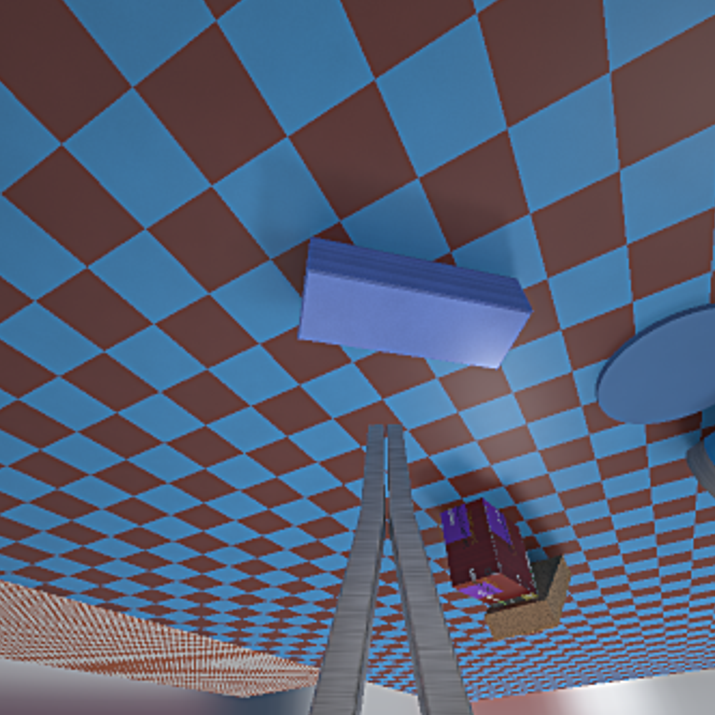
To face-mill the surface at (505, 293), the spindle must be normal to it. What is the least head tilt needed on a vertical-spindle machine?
90°
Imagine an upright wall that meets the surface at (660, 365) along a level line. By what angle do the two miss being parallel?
90°
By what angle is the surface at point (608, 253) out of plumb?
90°
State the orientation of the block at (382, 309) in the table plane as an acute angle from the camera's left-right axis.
12°
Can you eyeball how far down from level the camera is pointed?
48°
